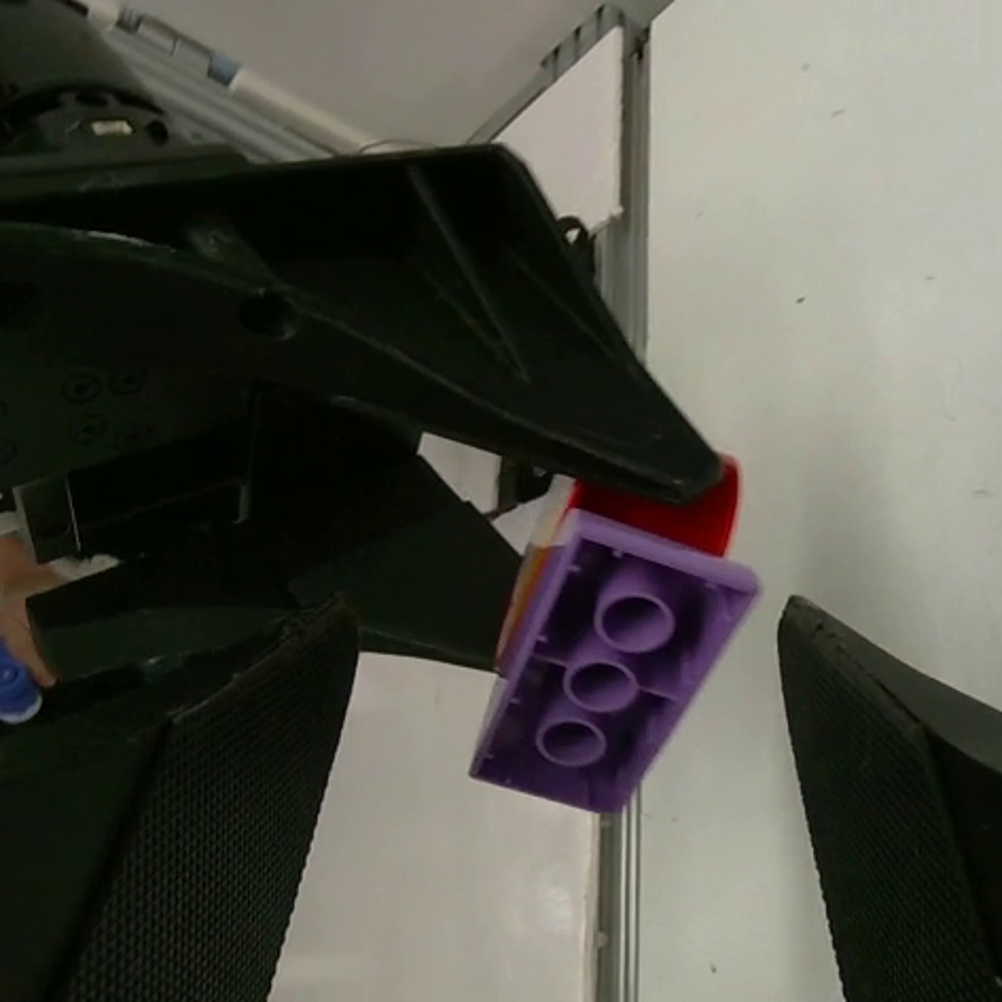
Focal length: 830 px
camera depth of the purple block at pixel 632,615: 14.3 cm
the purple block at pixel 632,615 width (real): 3.3 cm
